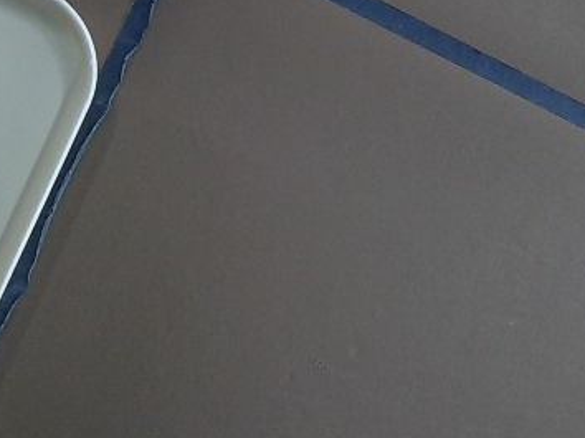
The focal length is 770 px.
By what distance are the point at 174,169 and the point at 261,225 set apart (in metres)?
0.04

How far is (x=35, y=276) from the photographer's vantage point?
1.007ft

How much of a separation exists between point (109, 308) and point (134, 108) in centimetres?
8.2

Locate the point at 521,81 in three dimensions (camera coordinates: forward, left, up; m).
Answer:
(0.339, -0.101, 0.061)

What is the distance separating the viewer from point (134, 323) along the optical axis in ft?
1.04

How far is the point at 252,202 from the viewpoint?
0.32 metres

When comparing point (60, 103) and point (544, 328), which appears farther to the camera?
point (544, 328)

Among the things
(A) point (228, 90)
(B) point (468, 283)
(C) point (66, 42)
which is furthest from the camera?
(B) point (468, 283)

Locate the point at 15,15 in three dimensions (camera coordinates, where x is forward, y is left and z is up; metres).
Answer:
(0.292, 0.108, 0.079)

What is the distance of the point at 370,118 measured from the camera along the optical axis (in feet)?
1.07

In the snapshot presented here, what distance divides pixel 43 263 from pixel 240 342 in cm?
8.7

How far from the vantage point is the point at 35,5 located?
290 mm

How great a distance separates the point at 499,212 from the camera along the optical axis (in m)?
0.34

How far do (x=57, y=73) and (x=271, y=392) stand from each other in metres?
0.16

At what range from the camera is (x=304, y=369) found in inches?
13.13

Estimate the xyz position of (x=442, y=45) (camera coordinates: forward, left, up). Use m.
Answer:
(0.330, -0.065, 0.075)

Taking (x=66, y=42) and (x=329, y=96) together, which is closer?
(x=66, y=42)

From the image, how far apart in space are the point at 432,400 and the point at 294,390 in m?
0.06

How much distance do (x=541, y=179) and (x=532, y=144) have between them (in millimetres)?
16

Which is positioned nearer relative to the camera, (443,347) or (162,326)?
(162,326)

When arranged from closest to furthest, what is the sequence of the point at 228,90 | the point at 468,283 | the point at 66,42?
the point at 66,42
the point at 228,90
the point at 468,283

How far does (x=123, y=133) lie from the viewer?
1.008ft

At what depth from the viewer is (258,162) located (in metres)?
0.32
